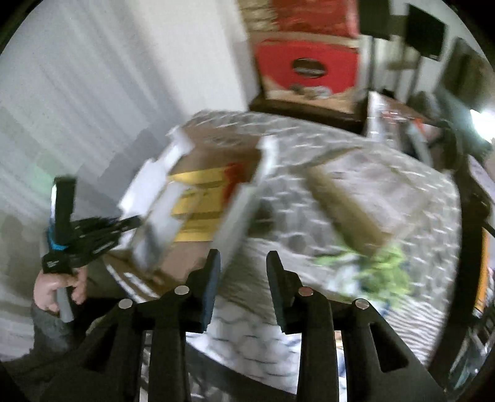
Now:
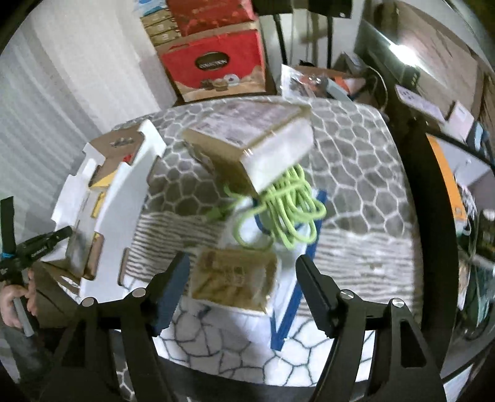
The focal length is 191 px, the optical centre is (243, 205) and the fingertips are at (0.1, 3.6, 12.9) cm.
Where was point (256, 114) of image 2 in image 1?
[389, 185]
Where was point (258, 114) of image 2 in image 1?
[392, 187]
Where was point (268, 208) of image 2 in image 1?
[375, 274]
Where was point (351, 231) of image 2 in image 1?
[412, 297]
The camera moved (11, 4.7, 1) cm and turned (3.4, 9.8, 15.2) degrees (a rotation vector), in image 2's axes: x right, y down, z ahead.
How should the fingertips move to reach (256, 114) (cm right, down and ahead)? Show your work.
Same point in image 1: (389, 185)
Lens distortion: too large to triangulate
Depth by eye ~ 18.2 cm
Right of the camera ~ 1.4 cm
Down from the camera ~ -9.5 cm
From the fingertips = (right, down, depth) - fingertips = (1.4, -9.5, 18.2) - (0.1, 3.6, 12.9) = (1.3, -13.1, 5.3) cm
Between the fingers? no
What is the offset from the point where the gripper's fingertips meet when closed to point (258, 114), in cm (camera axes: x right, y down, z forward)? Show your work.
Same point in image 1: (392, 187)
Lens distortion: too large to triangulate
Depth by eye ~ 17.9 cm
Right of the camera ~ 1.6 cm
Down from the camera ~ -9.2 cm
From the fingertips = (right, down, depth) - fingertips = (1.6, -9.2, 17.9) - (0.1, 3.6, 12.9) = (1.5, -12.8, 5.0) cm
Between the fingers? no
